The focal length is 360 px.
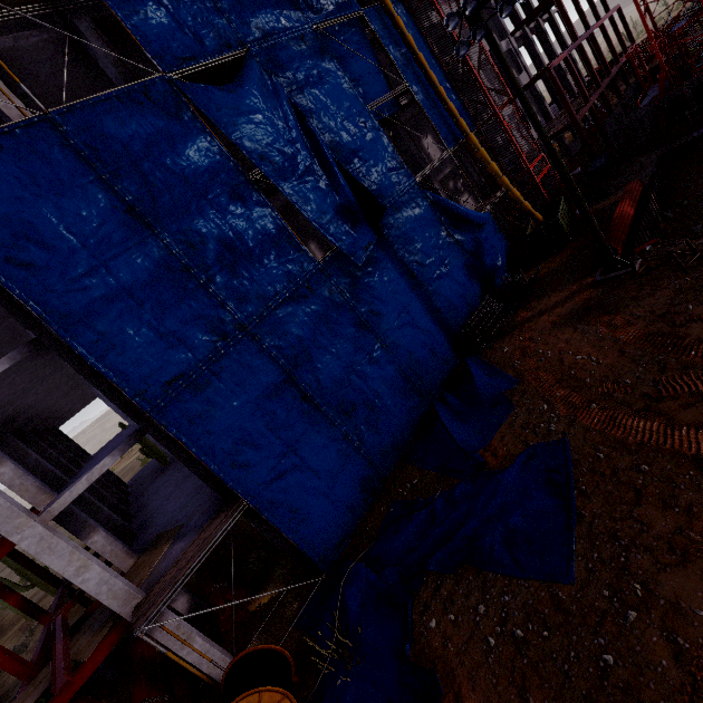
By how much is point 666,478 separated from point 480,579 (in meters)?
4.80

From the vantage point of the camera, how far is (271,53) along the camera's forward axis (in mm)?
14675

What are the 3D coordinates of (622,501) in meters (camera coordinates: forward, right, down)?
(7.96, 6.07, 3.37)

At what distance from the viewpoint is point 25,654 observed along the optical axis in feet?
85.6

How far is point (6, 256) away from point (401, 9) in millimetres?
22866

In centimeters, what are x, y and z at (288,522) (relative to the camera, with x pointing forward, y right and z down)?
(1182, -209, 569)

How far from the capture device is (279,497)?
11.8 metres

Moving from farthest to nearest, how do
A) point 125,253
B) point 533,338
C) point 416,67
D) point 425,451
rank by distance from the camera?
point 416,67 > point 533,338 > point 425,451 > point 125,253

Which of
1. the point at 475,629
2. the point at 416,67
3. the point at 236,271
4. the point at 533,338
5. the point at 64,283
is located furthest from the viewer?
the point at 416,67

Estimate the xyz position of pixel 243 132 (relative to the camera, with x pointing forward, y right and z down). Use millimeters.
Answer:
(13103, -3931, -7988)

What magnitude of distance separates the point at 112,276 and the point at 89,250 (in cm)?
87

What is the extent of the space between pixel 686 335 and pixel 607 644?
27.9 feet

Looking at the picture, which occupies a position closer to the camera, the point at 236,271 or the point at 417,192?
the point at 236,271

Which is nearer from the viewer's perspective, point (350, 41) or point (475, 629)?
point (475, 629)

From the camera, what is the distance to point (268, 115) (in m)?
13.8

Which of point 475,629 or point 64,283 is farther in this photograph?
point 64,283

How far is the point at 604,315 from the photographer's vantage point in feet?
43.2

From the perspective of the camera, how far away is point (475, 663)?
7.38m

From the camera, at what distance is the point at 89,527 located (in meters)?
13.5

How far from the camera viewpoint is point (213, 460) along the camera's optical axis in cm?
1092

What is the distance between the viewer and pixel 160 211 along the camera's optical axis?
11.3 m

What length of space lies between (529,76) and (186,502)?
41524 mm

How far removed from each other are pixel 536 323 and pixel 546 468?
26.6ft
